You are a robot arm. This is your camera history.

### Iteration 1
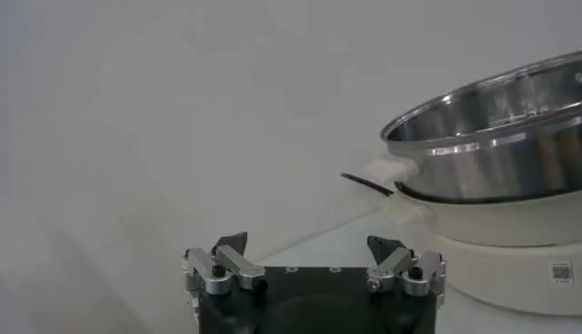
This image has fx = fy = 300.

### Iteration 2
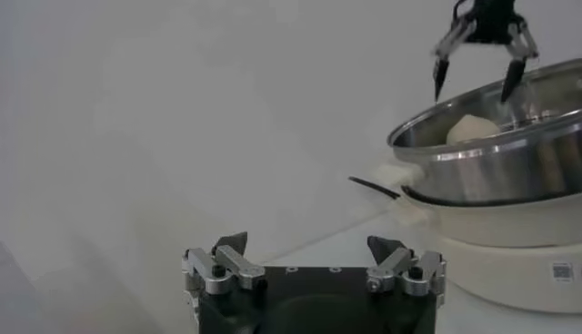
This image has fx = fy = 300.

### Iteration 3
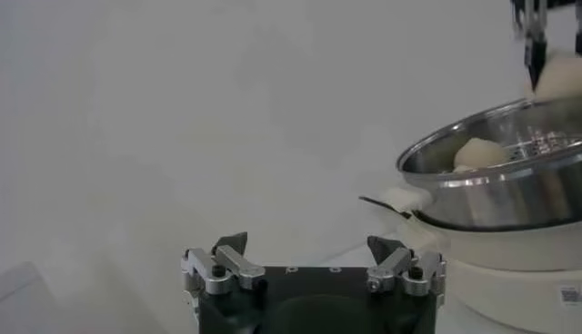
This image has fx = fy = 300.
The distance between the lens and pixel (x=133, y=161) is 24 inches.
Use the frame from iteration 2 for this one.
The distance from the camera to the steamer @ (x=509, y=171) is 12 inches.
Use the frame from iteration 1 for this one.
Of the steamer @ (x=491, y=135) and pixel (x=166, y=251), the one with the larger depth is pixel (x=166, y=251).
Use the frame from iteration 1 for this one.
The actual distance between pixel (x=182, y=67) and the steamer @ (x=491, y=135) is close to 20 inches.
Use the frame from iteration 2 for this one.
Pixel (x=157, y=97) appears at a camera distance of 23 inches.
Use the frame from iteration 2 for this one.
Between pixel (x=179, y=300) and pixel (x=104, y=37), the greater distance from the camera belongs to pixel (x=179, y=300).
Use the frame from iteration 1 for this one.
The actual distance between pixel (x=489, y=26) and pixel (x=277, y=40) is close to 18 inches.
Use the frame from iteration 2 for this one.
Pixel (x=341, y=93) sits 26 inches from the camera.
